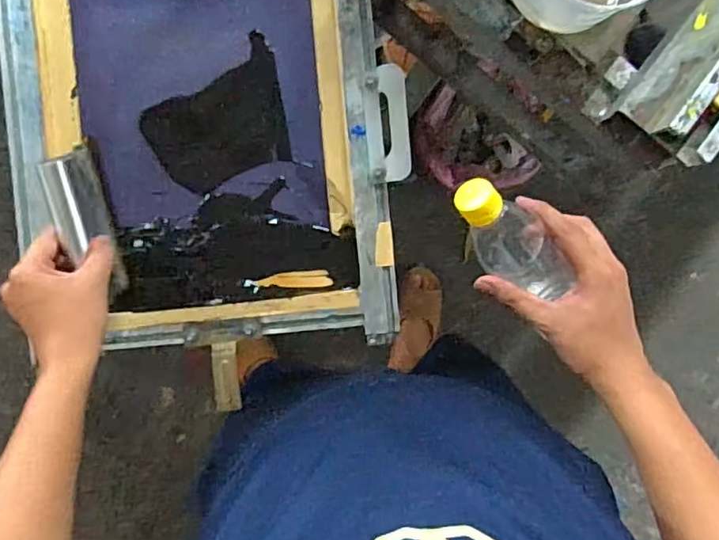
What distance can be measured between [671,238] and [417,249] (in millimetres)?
629

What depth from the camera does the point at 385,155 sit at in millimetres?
624

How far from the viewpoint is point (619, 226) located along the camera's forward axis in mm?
1470

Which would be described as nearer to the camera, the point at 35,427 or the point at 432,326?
the point at 35,427

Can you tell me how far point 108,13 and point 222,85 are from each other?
15.1 cm

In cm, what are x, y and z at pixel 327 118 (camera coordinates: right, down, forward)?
(-3.6, -17.3, 65.5)

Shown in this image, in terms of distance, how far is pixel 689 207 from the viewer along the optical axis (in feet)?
4.66

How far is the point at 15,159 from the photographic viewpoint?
0.63m

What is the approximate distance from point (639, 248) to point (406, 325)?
633mm

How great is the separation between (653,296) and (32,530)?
4.715ft

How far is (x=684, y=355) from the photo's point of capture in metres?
1.47

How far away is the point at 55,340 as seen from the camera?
474mm

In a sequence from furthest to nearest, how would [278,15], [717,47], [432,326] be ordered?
[432,326] → [278,15] → [717,47]

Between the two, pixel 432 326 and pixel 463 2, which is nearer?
pixel 463 2

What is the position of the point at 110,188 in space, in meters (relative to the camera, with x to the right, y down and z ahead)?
(-0.273, -0.091, 0.645)

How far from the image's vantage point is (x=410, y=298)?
1388mm

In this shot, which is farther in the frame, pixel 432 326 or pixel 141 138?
pixel 432 326

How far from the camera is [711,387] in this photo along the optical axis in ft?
4.80

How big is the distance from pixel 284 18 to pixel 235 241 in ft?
0.84

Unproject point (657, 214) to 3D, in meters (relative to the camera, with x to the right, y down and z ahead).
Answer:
(0.718, -0.139, 1.419)

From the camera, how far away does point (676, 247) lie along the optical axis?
4.761 ft

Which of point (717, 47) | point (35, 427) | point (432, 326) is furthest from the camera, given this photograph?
point (432, 326)

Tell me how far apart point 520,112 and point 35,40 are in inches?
21.25
